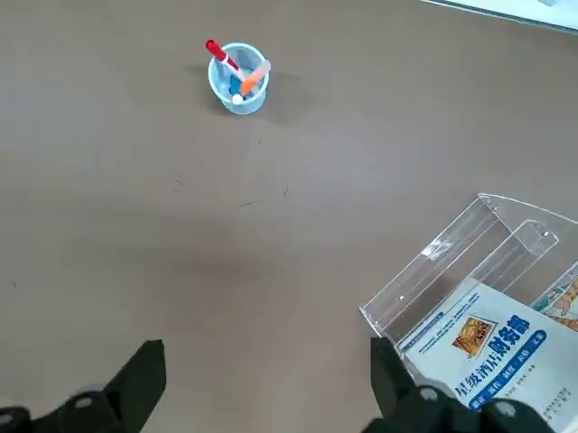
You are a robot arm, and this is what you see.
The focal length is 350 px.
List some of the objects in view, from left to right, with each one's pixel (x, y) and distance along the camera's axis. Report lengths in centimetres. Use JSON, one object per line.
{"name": "red marker", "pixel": [211, 45], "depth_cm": 48.5}
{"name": "light blue cup", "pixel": [247, 57], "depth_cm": 53.8}
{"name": "orange marker", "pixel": [253, 79], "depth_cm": 53.1}
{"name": "clear plastic container", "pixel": [519, 250], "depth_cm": 64.1}

